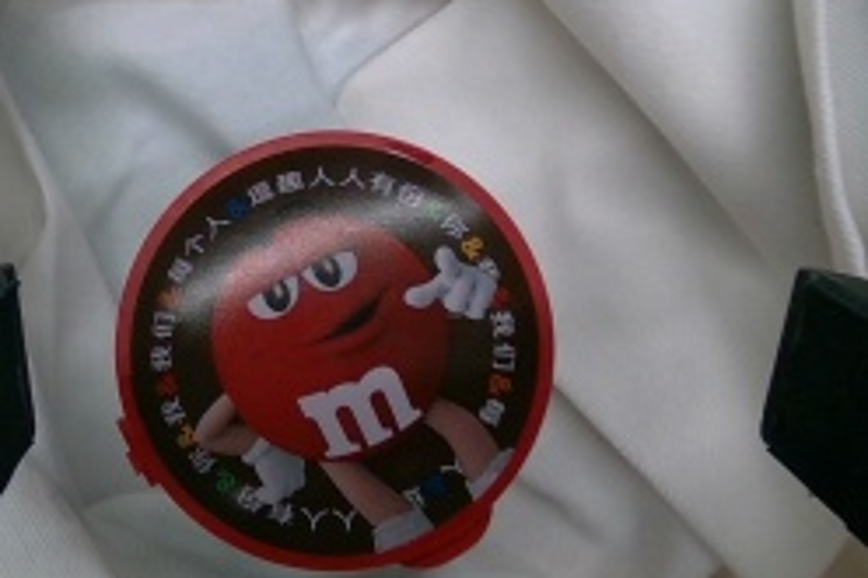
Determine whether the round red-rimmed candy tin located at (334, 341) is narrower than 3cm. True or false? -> False.
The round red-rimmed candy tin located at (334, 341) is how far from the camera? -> Approximately 10.8cm.
